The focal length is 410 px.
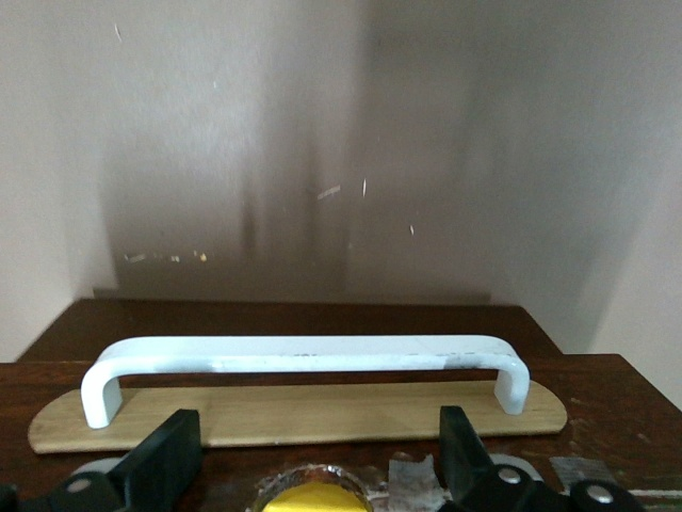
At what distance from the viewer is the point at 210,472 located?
0.15m

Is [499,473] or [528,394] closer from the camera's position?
[499,473]

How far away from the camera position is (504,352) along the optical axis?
6.51 inches

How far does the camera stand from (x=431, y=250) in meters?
0.30

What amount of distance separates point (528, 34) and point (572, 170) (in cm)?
9.7

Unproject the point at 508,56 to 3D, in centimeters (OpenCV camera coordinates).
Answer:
(10.0, -12.5, 25.0)

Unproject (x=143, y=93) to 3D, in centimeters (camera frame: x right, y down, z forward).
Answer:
(-11.8, -9.8, 24.1)

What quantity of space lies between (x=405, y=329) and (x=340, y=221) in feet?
0.28

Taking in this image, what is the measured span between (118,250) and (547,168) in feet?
0.99

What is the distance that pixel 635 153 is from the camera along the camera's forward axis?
285mm

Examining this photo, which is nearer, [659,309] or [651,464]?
[651,464]

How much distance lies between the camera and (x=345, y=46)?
0.788 ft

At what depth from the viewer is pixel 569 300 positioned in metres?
0.34

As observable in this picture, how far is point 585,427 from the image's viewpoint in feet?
0.59

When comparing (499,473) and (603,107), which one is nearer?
(499,473)

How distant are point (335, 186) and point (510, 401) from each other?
0.553ft

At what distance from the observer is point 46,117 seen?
0.24 metres

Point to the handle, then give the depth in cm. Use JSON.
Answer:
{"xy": [309, 352], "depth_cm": 15.4}
